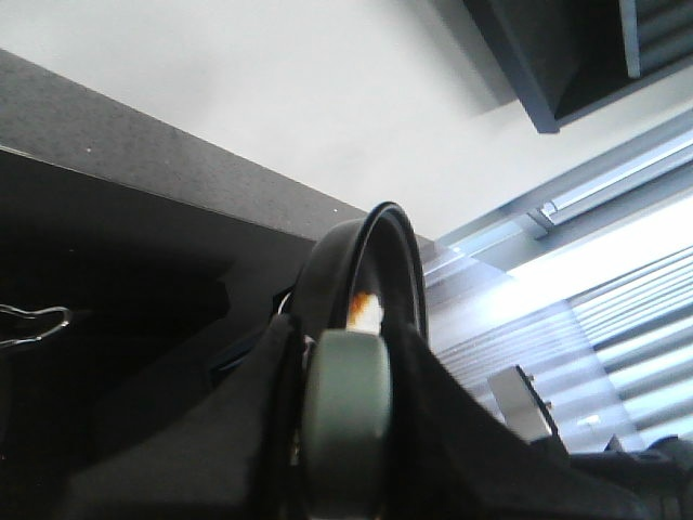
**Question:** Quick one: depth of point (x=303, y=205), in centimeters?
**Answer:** 75.0 centimeters

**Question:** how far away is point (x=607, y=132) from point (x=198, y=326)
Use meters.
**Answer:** 0.873 meters

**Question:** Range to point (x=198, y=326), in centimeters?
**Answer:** 44.9 centimeters

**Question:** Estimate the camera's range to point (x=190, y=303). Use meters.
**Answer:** 0.455 meters

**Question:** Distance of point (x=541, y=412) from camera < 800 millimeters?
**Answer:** yes

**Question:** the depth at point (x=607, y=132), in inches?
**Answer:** 39.6 inches

